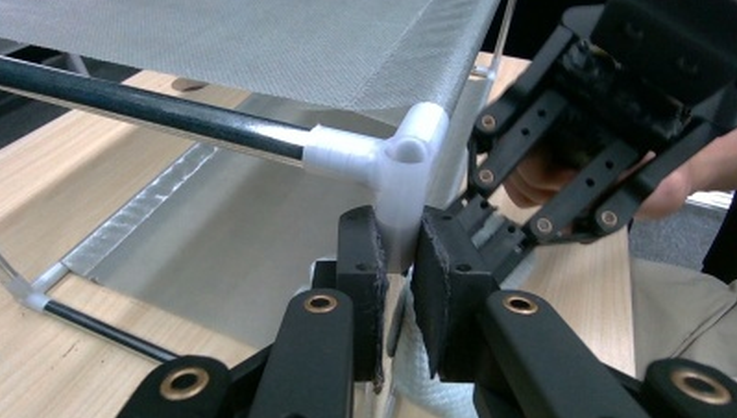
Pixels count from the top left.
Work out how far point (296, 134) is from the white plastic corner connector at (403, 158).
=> I get 25 mm.
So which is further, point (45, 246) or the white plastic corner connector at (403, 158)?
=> Point (45, 246), I'd say.
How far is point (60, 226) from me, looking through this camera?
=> That's 337 mm.
